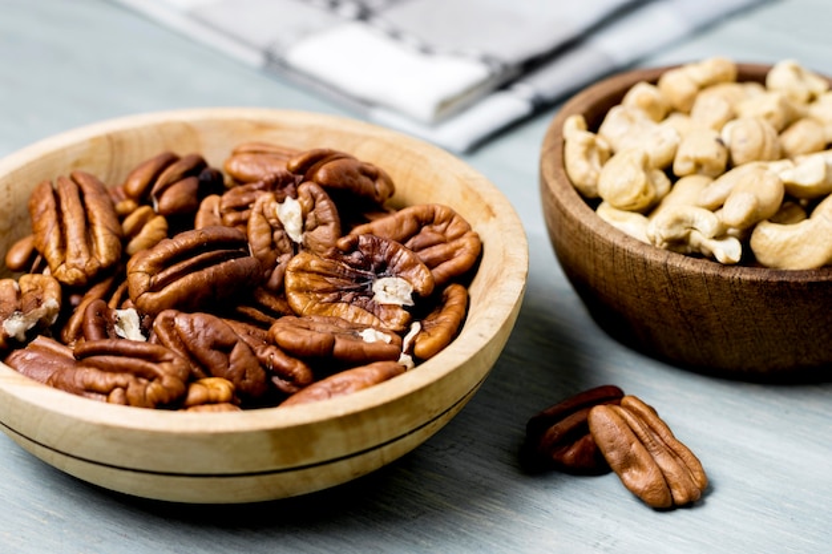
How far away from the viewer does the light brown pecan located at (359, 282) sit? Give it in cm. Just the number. 38.9
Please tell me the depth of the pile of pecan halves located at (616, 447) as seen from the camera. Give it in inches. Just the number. 14.6
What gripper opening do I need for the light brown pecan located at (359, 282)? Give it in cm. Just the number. 2.2
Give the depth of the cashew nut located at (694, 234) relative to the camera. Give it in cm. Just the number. 38.9
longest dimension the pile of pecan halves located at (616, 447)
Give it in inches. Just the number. 1.8
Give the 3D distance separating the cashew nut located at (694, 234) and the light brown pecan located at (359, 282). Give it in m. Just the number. 0.084
